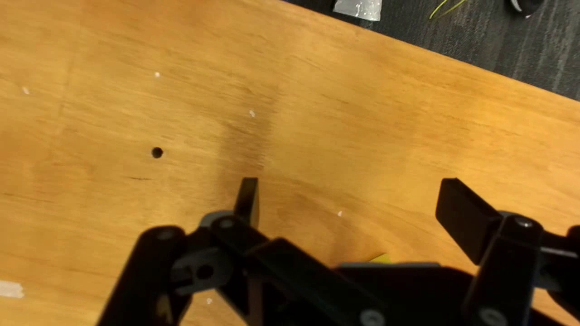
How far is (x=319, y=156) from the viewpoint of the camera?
12.86 inches

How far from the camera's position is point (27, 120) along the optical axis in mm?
296

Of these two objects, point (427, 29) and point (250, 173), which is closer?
point (250, 173)

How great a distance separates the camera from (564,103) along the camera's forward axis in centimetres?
34.7

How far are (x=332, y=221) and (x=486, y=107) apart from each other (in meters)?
0.196

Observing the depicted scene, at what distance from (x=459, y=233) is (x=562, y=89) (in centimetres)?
150.9

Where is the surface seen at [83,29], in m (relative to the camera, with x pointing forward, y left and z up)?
(0.295, 0.184, 0.120)

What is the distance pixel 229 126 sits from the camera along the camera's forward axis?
0.315 meters

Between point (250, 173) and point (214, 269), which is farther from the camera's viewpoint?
point (250, 173)

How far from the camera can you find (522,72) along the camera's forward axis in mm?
1243

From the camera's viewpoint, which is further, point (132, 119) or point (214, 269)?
point (132, 119)

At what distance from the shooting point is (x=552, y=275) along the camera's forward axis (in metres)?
0.114

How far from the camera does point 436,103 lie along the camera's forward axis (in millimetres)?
335

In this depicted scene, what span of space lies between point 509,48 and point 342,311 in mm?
1481

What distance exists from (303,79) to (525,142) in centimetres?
24.3

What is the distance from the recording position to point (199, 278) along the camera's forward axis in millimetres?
112

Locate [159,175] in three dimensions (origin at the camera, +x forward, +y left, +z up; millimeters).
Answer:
(311, 123, -10)
